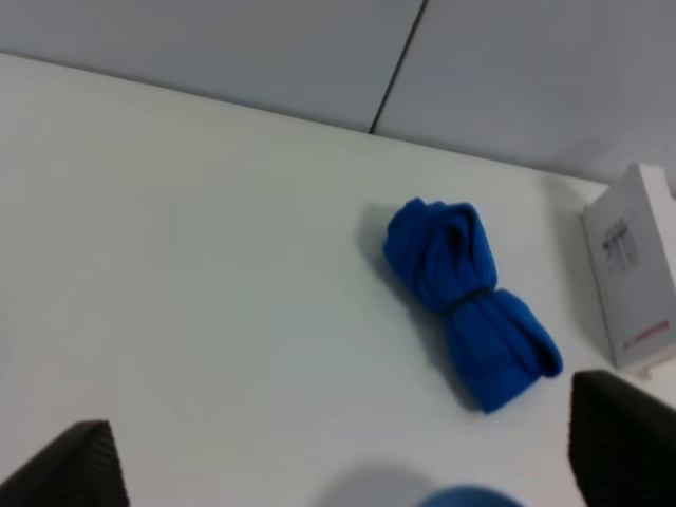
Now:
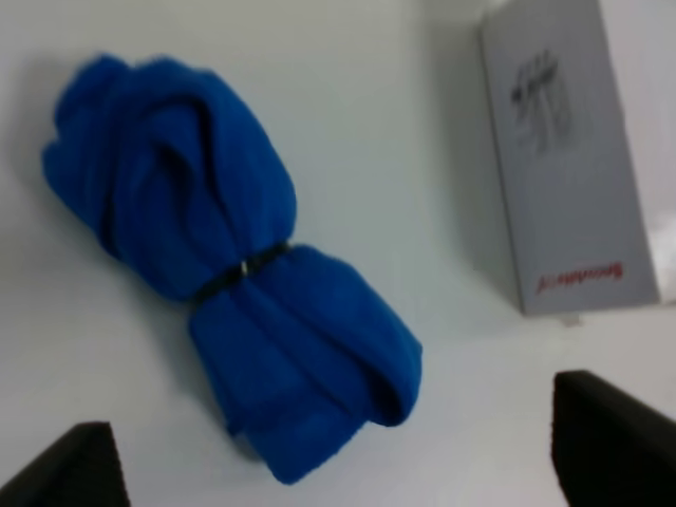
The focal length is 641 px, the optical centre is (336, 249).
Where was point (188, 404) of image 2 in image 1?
[436, 372]
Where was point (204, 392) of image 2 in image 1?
[444, 369]
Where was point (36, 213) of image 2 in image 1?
[368, 274]
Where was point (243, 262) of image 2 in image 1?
[477, 290]
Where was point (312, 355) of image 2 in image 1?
[511, 332]
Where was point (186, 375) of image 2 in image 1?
[435, 359]
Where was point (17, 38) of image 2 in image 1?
[359, 201]
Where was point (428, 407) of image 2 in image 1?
[563, 403]
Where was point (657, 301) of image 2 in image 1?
out of view
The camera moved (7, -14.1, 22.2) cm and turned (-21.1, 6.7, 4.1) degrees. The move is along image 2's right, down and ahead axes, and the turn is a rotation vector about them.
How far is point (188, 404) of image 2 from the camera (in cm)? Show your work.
Same point in image 1: (436, 372)
Lens distortion: small
Corrected for the turn = (436, 372) rotated by (21.1, -6.7, -4.1) degrees = (359, 128)
Disparity in y = 128 − 404 = -276 px
Pixels from centre = 128 − 249 = -121 px
Depth = (focal length × move down − pixels from centre × move ahead) ÷ disparity = (641 × (-14.1) − (-121) × 22.2) ÷ (-276) = (-9038.1 − (-2686.2)) ÷ (-276) = -6351.9 ÷ (-276) = 23.0 cm
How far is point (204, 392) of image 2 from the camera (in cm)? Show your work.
Same point in image 1: (444, 369)
Lens distortion: small
Corrected for the turn = (444, 369) rotated by (21.1, -6.7, -4.1) degrees = (367, 125)
Disparity in y = 125 − 392 = -267 px
Pixels from centre = 125 − 249 = -124 px
Depth = (focal length × move down − pixels from centre × move ahead) ÷ disparity = (641 × (-14.1) − (-124) × 22.2) ÷ (-267) = (-9038.1 − (-2752.8)) ÷ (-267) = -6285.3 ÷ (-267) = 23.5 cm
